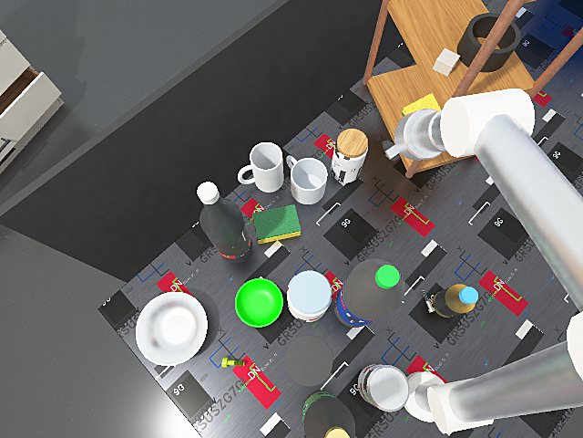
**Question:** What's the z-distance of the mug at x=265, y=161 from the camera? Measure in cm. No need to be exact.
**Answer:** 90 cm

**Question:** Quick sanity check: pixel x=581, y=37 more than 42 cm out from the camera? Write 1 for yes and 0 for no.
**Answer:** 1

**Question:** depth from camera for the jar at x=349, y=155
Measure in cm. No need to be exact.
**Answer:** 79 cm

**Question:** Tell me the distance from the viewpoint to the bowl at x=259, y=302. Measure in cm. No need to be exact.
**Answer:** 81 cm

**Question:** How far do you reckon pixel x=174, y=401 is from the jar at x=349, y=155? Measure in cm. No need to be exact.
**Answer:** 60 cm

**Question:** Pixel x=154, y=307 vs pixel x=365, y=319, which is nearer the lens?
**Answer:** pixel x=365, y=319

**Question:** Find the depth of pixel x=320, y=11. Measure in cm. No need to be exact.
**Answer:** 107 cm

